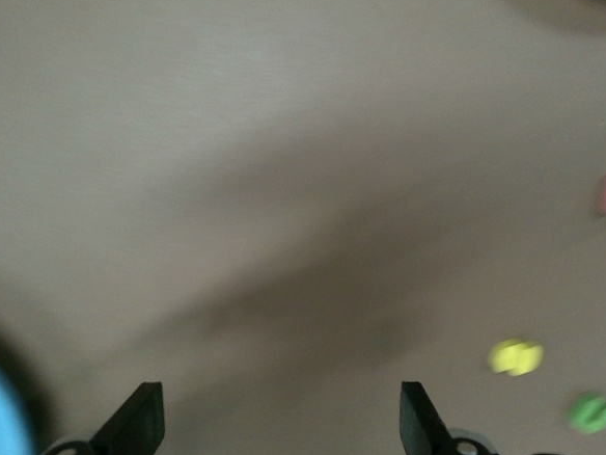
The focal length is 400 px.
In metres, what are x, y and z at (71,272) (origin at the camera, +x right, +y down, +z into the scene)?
(-0.127, 0.025, 0.219)

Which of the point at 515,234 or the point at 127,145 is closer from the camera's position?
the point at 127,145

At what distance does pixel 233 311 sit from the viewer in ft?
0.761

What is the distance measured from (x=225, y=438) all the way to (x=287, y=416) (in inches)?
1.66

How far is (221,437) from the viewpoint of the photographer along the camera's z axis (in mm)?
250

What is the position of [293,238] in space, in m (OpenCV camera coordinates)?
(-0.005, 0.006, 0.225)

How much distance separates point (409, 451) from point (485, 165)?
0.159 metres

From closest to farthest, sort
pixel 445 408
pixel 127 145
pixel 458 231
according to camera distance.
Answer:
1. pixel 127 145
2. pixel 458 231
3. pixel 445 408

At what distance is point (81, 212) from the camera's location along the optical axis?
0.213m

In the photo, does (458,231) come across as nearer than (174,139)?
No

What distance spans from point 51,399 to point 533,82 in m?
0.328

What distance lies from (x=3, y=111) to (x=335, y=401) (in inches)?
9.53

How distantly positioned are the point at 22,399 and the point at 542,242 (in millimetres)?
321

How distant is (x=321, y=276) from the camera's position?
0.232m

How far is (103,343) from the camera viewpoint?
23.0 cm

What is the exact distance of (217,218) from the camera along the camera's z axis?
0.219 meters

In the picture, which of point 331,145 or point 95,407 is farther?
point 95,407

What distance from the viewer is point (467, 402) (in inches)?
10.22

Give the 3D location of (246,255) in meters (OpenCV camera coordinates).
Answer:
(-0.031, 0.015, 0.225)

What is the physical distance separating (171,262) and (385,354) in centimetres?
13.9

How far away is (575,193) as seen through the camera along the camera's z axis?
0.233m

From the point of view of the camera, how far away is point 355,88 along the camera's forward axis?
0.210 metres

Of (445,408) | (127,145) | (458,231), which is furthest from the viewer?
(445,408)
